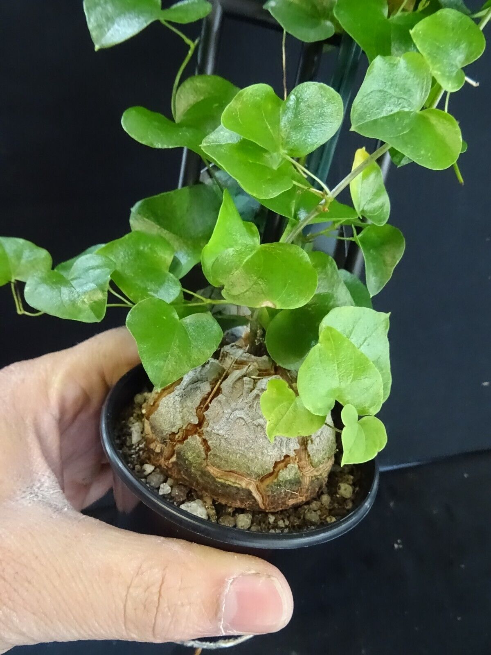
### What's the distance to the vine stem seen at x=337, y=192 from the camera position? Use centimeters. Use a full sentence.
The range from the camera to the vine stem seen at x=337, y=192 is 19.8 centimeters.

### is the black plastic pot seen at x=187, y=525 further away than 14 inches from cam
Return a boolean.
false

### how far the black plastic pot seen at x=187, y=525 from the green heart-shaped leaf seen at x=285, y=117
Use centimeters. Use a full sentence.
The Euclidean distance from the black plastic pot seen at x=187, y=525 to the green heart-shaped leaf seen at x=285, y=117 measures 12.8 centimeters.

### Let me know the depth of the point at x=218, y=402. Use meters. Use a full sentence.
The range from the camera to the point at x=218, y=402 is 0.241 meters.

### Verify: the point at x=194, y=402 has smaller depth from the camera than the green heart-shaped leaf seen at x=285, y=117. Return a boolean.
false

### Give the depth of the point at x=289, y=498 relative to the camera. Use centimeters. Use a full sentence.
The distance between the lens and the point at x=289, y=498 is 24.2 centimeters.

